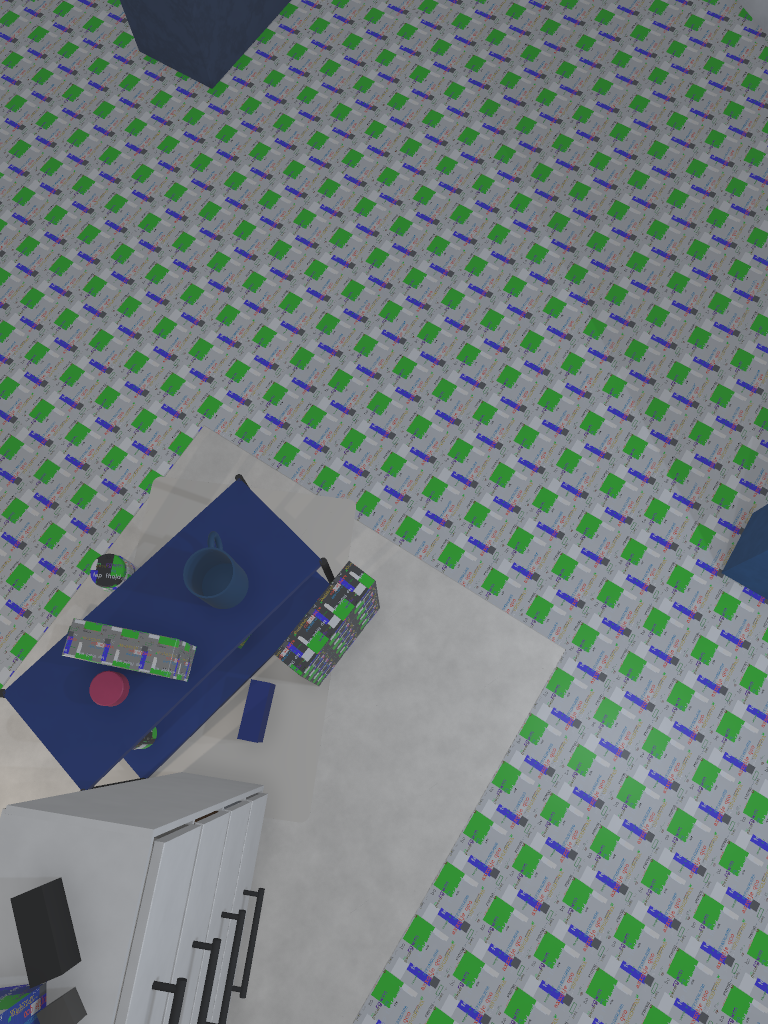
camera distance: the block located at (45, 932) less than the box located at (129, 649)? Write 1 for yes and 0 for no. 1
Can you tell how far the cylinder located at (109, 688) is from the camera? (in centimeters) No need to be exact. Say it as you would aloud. One hundred twelve centimetres
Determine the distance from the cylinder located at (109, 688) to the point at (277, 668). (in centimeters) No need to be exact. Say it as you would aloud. Thirty-eight centimetres
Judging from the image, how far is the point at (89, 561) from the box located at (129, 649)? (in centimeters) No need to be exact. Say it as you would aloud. One hundred thirty-nine centimetres
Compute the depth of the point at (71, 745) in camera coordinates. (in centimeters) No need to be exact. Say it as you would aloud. One hundred twelve centimetres
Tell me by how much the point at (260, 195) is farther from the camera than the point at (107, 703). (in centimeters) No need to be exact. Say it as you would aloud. One hundred sixty centimetres
